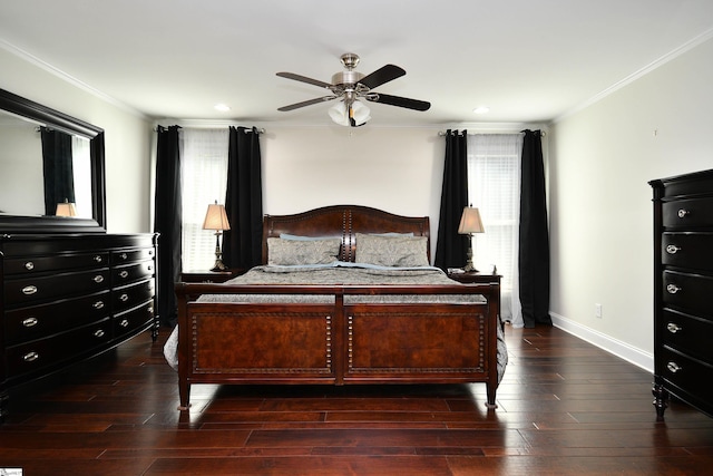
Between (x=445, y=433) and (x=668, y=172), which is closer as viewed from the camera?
(x=445, y=433)

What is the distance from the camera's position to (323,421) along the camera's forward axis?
2.31 metres

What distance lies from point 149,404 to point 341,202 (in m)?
2.96

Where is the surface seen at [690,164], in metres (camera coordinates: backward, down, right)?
(-2.85, -0.52, 2.36)

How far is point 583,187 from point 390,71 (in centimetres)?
285

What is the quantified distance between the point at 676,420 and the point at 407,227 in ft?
9.83

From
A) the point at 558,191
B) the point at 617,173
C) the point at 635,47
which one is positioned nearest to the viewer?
the point at 635,47

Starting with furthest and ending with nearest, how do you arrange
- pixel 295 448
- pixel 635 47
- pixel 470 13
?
pixel 635 47, pixel 470 13, pixel 295 448

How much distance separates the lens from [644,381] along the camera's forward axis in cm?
293

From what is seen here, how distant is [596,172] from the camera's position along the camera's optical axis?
3.91 m

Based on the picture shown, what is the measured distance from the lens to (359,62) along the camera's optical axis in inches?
122

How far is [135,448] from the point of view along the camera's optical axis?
6.68 ft

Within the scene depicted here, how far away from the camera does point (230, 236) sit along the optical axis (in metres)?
4.75

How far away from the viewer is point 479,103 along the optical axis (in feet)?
13.5

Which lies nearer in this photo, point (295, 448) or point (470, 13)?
point (295, 448)

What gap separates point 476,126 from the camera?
4887mm

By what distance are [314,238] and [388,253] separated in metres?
0.94

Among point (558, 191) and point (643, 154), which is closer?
point (643, 154)

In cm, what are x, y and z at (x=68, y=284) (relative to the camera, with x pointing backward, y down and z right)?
(-278, 32, -199)

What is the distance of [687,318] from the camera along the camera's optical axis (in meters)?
2.12

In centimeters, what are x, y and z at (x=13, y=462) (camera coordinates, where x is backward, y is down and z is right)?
(-193, 107, -164)

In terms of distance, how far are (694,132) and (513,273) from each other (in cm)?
241

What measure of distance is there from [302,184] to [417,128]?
155 cm
